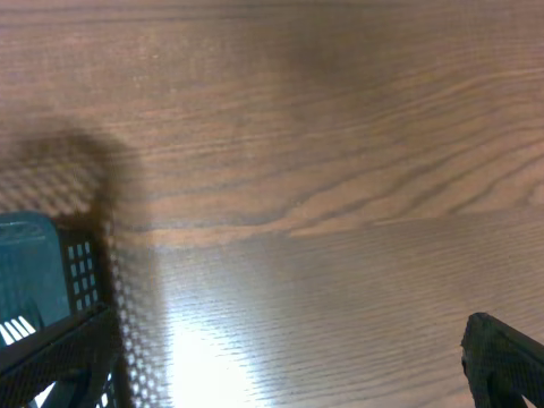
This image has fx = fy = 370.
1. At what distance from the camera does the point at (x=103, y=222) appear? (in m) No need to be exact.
Maybe 0.31 m.
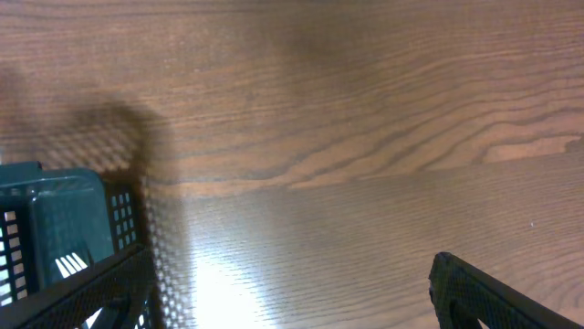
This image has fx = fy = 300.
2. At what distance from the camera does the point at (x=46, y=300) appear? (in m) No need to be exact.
Maybe 0.06 m.
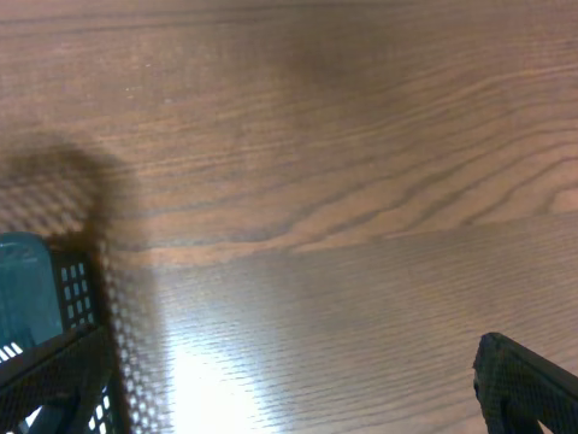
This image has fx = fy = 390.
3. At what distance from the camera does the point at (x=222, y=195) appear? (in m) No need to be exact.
Maybe 0.31 m.
